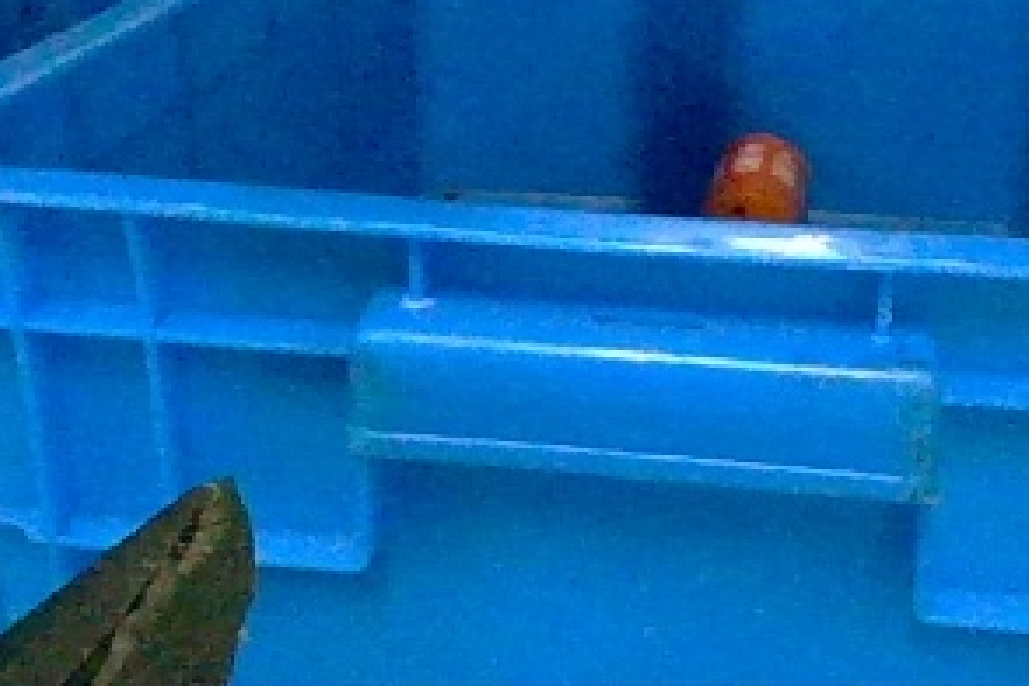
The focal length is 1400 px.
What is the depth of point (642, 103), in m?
0.685
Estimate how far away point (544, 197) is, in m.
0.701
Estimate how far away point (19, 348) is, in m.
0.273
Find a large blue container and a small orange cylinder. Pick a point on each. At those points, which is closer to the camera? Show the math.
Large blue container: pixel (943, 533), depth ≈ 27.4 cm
Small orange cylinder: pixel (761, 176), depth ≈ 63.3 cm
Depths: 27.4 < 63.3
Closer: large blue container
